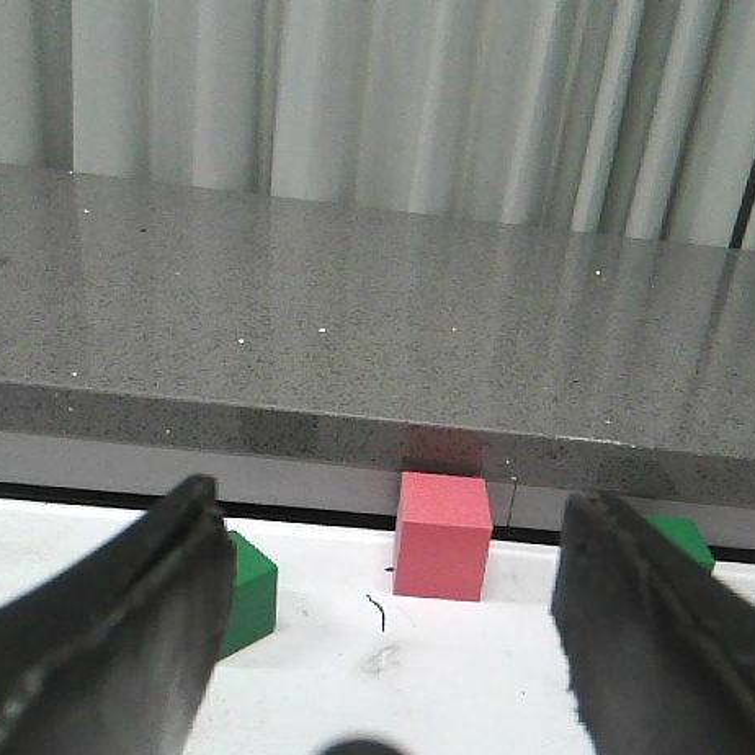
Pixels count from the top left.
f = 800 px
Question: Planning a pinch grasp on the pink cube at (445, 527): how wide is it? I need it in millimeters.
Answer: 61

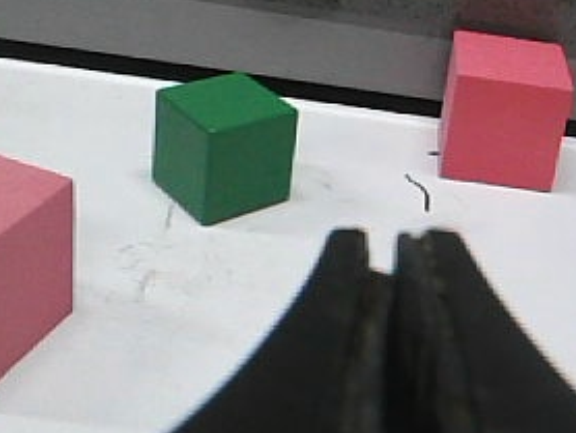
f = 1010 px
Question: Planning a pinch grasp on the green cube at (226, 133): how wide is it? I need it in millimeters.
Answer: 65

